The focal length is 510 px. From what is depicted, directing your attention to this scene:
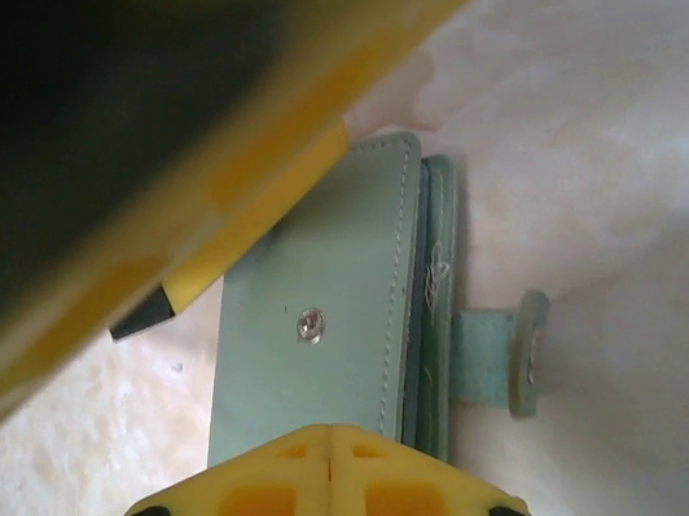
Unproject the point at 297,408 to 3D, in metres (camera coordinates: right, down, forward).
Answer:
(-0.013, 0.040, 0.136)

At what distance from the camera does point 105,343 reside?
0.24m

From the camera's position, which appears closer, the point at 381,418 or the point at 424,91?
the point at 381,418

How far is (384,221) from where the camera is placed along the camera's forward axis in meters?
0.13

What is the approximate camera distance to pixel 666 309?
0.10 m

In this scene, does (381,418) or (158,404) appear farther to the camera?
(158,404)

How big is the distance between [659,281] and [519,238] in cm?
3.0

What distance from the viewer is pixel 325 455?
0.08 m

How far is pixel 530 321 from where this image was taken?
117mm

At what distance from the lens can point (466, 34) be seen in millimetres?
139

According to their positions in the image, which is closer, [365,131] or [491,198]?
[491,198]

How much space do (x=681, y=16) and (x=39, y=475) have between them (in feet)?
1.07

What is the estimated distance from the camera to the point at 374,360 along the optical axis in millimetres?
125

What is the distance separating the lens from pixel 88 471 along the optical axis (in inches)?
9.22

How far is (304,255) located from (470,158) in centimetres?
5.2

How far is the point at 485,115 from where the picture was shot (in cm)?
13.3

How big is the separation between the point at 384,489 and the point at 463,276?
0.230ft

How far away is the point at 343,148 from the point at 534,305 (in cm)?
5.8

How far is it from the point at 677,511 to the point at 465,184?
0.08 metres

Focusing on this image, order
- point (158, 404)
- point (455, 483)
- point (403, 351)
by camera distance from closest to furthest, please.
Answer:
point (455, 483) < point (403, 351) < point (158, 404)

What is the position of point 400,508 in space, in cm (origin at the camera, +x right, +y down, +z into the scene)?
(0.8, 3.6, 7.3)

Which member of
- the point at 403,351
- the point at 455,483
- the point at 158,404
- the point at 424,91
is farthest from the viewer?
the point at 158,404

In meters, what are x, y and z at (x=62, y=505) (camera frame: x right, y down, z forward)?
(-0.139, 0.123, 0.246)
